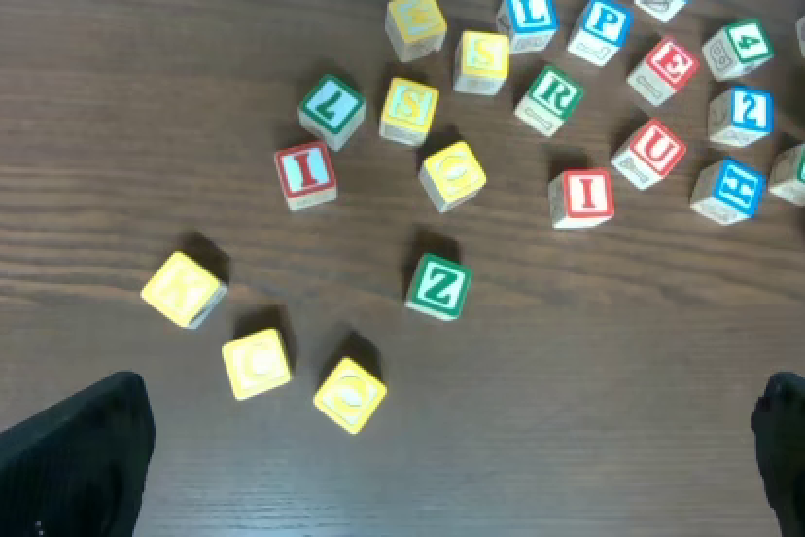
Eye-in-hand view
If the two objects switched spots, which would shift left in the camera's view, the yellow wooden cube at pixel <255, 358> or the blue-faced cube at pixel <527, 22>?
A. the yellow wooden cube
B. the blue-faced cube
B

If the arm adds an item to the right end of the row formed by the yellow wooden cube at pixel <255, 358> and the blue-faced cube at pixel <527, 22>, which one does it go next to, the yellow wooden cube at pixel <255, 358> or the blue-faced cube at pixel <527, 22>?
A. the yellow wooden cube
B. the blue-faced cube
B

